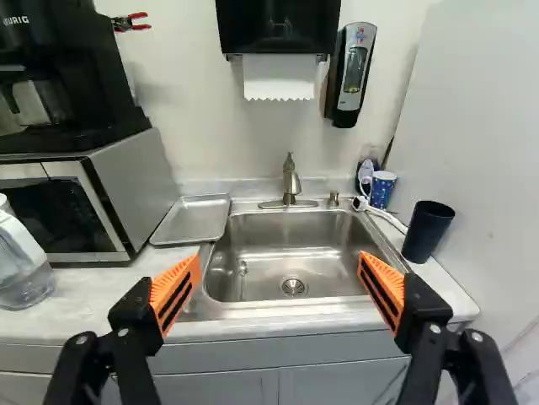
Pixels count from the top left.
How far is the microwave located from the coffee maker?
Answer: 30.5 cm
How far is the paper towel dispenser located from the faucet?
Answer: 37.6 cm
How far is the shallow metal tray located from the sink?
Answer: 43.2 cm
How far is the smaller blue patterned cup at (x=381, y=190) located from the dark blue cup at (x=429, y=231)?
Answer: 28.9 cm
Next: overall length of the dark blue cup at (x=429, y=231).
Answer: 18.2 cm
